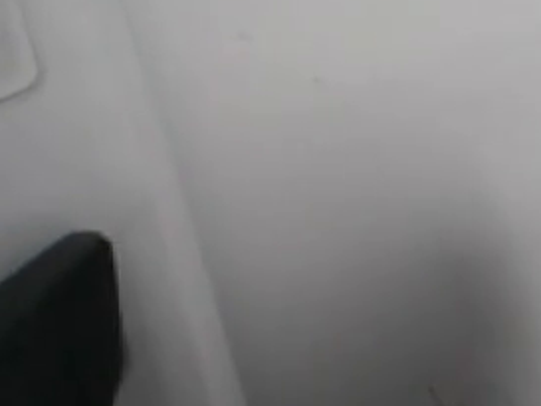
Prompt: How far are pixel 197,24 and pixel 379,214 from each other in centimetres?
Response: 4.6 cm

Prompt: Say the depth of pixel 66,173. (Unit: centimetres)
Response: 13.9 cm

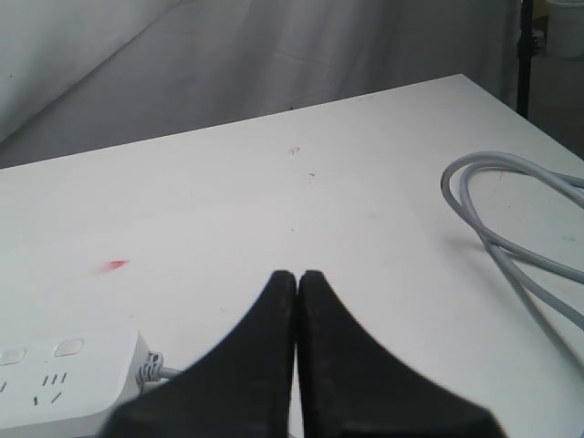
Prompt: How far are pixel 409,349 and pixel 404,30 from each other in centimetres?
Response: 77.7 cm

Prompt: Say the depth of pixel 409,349. (Unit: centimetres)
Response: 30.9 cm

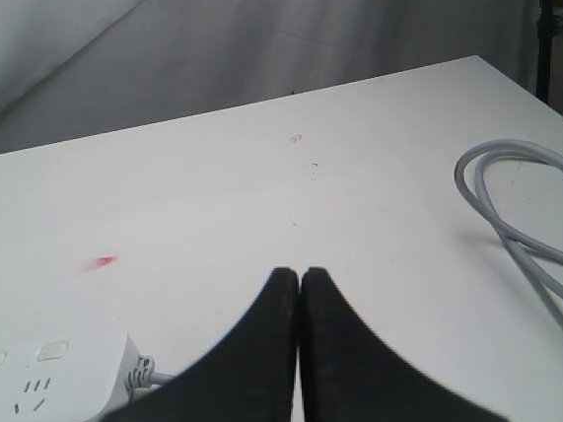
Prompt: How far are pixel 178,169 and pixel 507,270 from each other in centimetres?
Response: 35.8 cm

Prompt: Say the depth of pixel 507,270. (Unit: centimetres)
Response: 35.1 cm

